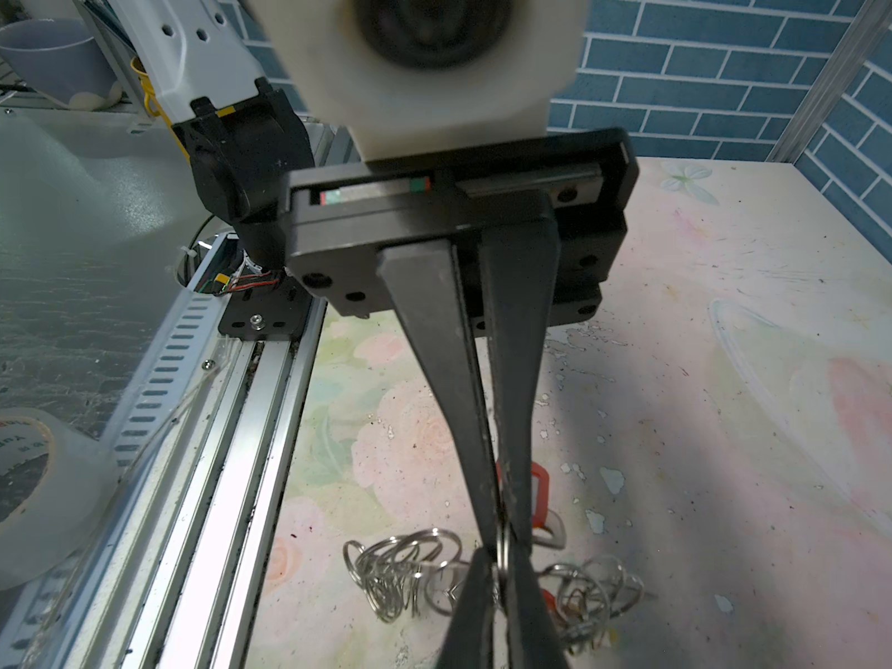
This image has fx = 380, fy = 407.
<question>Under 75 cm from my fingertips to the tape roll at pixel x=82, y=465?</question>
<answer>yes</answer>
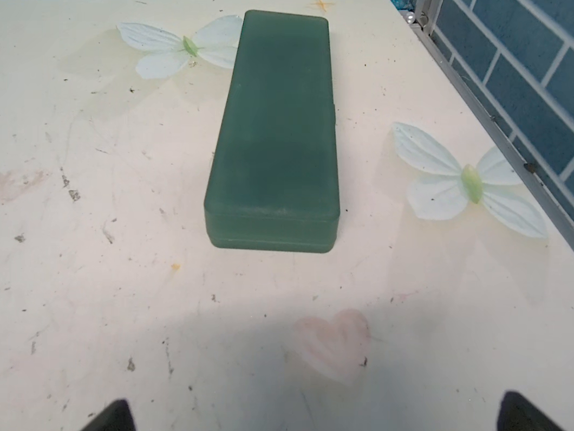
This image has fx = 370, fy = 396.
<question>Under 20 cm from my fingertips to the dark green block at pixel x=271, y=199?</question>
<answer>yes</answer>
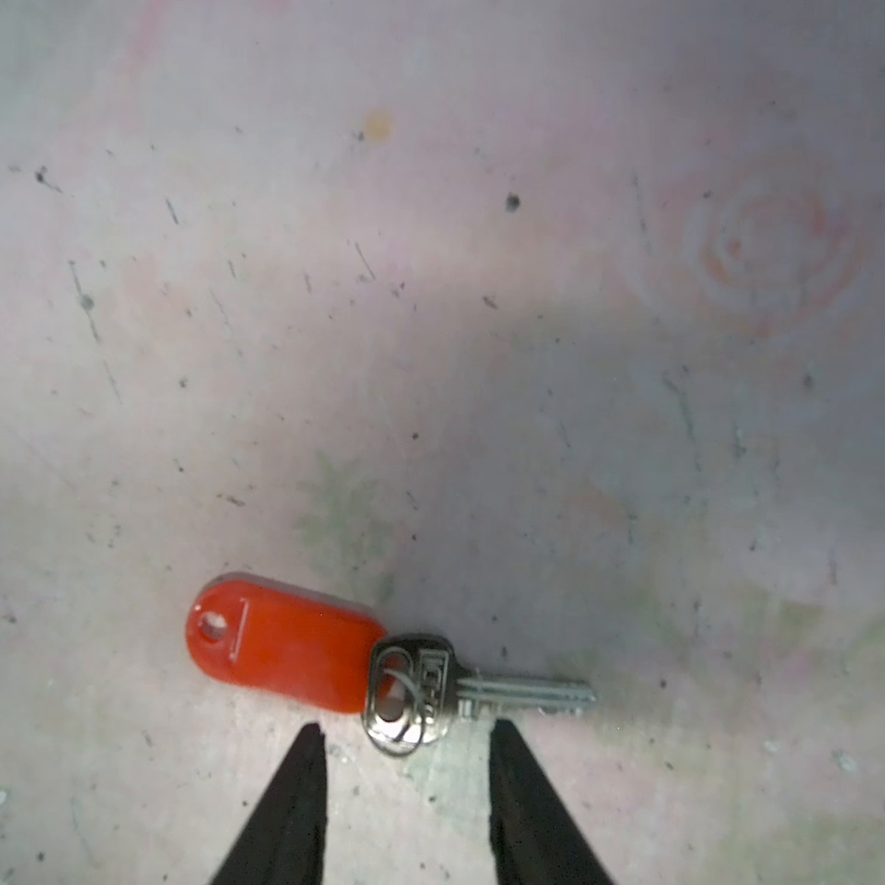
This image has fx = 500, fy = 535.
<question>Under 1 cm from my fingertips to the silver key at pixel x=425, y=686?</question>
<answer>no</answer>
